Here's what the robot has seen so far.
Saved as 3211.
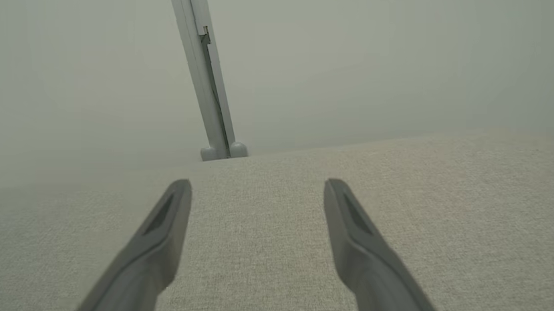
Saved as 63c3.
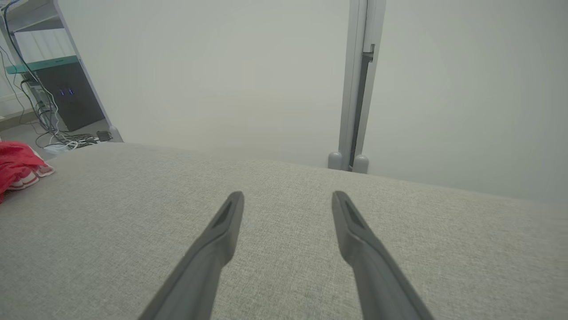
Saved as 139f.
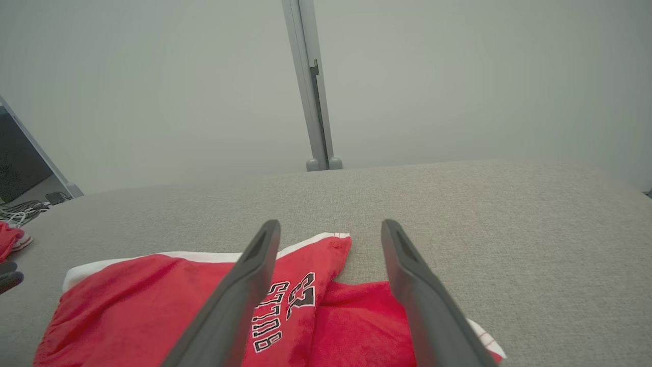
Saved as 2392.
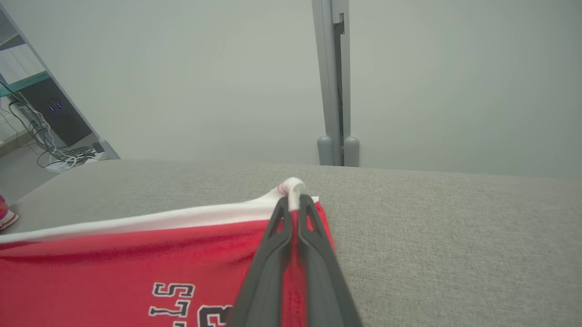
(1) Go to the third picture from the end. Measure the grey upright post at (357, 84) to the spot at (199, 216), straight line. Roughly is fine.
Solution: 0.48 m
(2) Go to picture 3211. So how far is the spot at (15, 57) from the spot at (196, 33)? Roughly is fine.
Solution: 0.41 m
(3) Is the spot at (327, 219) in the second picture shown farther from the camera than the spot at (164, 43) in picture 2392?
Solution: No
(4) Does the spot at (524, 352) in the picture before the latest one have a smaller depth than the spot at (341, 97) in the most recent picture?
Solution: Yes
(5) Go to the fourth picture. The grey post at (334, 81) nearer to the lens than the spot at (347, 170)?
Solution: No
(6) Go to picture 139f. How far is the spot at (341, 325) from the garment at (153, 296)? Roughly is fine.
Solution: 0.15 m
